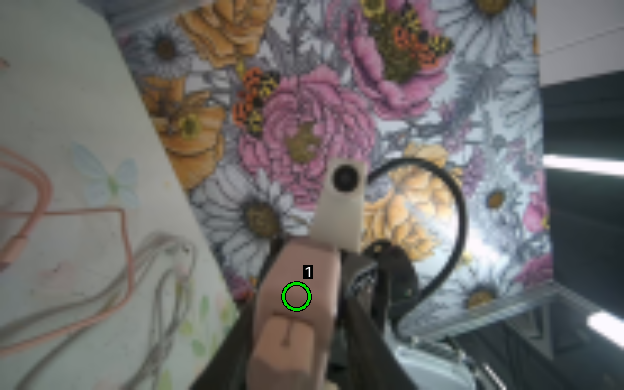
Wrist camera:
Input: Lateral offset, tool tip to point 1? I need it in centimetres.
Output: 0.2 cm to the left
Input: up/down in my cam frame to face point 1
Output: up
